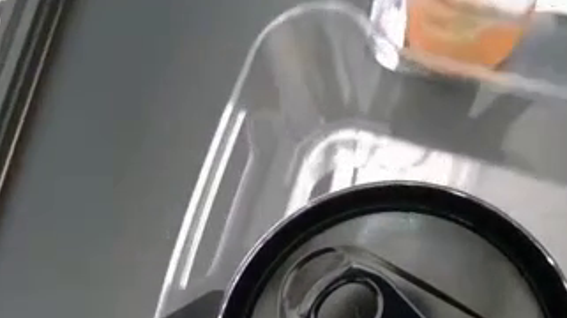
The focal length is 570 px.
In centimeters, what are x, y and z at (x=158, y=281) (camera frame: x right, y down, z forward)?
(-6.8, 6.8, 31.6)

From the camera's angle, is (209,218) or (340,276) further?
(209,218)

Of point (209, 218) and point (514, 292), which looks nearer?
point (514, 292)

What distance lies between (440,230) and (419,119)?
0.24 m

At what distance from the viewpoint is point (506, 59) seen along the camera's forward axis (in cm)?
32.0

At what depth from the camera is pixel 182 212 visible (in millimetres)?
327

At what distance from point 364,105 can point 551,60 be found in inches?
4.31

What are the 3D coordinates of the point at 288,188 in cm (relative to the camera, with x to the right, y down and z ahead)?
(0.4, 1.6, 31.6)

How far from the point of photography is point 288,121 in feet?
0.97

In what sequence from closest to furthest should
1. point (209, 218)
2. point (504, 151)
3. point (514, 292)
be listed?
1. point (514, 292)
2. point (209, 218)
3. point (504, 151)

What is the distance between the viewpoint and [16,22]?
370 mm

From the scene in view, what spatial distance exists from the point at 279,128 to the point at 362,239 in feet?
0.65

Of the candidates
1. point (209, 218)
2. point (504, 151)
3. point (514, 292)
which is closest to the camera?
point (514, 292)

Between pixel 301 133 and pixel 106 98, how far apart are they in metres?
0.12

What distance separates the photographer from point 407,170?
12.24 inches

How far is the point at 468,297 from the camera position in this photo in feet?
0.27

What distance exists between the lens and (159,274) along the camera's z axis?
0.32 m

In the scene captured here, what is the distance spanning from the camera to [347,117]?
326 mm

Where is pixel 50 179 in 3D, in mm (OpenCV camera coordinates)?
(-134, 13, 347)

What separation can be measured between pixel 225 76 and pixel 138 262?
0.12m

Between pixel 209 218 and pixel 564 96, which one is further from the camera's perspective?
pixel 564 96

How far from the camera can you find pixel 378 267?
0.08 metres

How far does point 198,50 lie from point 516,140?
193 mm
